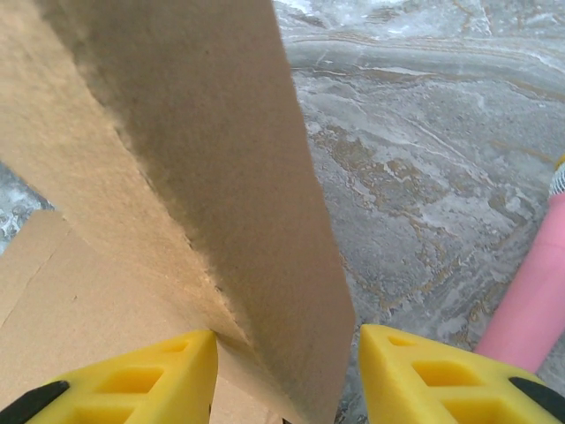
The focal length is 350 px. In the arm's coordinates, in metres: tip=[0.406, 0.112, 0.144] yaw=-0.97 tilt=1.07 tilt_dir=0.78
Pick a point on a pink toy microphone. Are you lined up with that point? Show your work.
Pink toy microphone: pixel (526, 326)
Spot straight below the gripper: (287, 343)
Error right in the picture ≈ 0.087 m
Error up in the picture ≈ 0.021 m
Picture right, in the arm's axes = (cos(yaw), sin(yaw)) = (cos(-0.97), sin(-0.97)) = (0.565, -0.825)
Picture up, in the arm's axes = (-sin(yaw), cos(yaw)) = (0.825, 0.565)
Move = error right × picture right + error up × picture up = 0.087 × (0.565, -0.825) + 0.021 × (0.825, 0.565) = (0.066, -0.060) m
New position = tip + move = (0.406, 0.112) + (0.066, -0.060) = (0.472, 0.052) m
Distance to move = √(0.066² + (-0.060)²) = 0.089 m
Lined up (within 0.02 m)? 0.089 ≥ 0.02, so no
